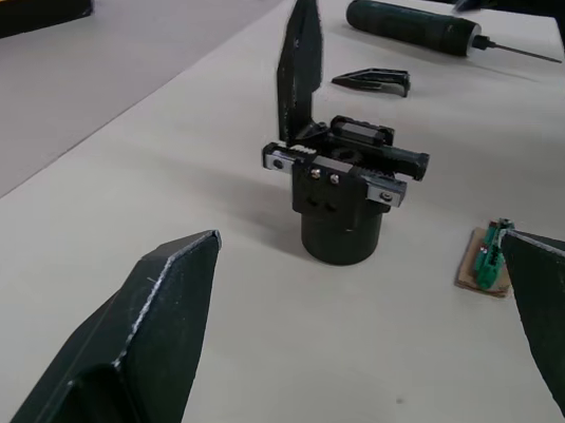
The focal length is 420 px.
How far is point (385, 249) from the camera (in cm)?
24.6
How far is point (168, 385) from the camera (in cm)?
7.0
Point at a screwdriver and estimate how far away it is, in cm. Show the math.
Position in the image: (447, 34)
Opposite edges: (450, 54), (457, 17)
Apparent size = sqrt((457 - 450)^2 + (54 - 17)^2) = 38 px
True size ≈ 4.1 cm
Depth = focal length * true size / apparent size = 420 * 4.1 / 38 = 45.3 cm
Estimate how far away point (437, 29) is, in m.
0.475
